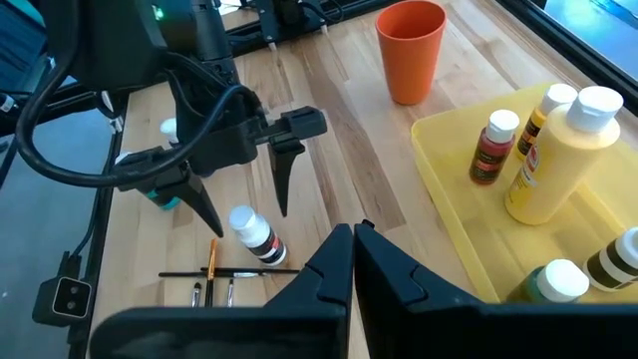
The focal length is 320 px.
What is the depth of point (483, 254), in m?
0.347
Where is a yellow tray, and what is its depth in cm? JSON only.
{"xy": [503, 247], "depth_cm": 34.6}
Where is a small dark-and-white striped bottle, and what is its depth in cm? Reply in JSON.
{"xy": [610, 268], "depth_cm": 27.8}
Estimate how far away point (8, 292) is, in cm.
144.6
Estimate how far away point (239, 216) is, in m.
0.315
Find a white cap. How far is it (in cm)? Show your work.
Position in the image: (596, 105)
Endpoints: (577, 99), (610, 119)
Apparent size = √((610 − 577)² + (119 − 99)²) = 39 px
Real size ≈ 2.6 cm
Distance from the camera = focal length × real size ÷ apparent size = 320 × 2.6 ÷ 39 = 21.3 cm
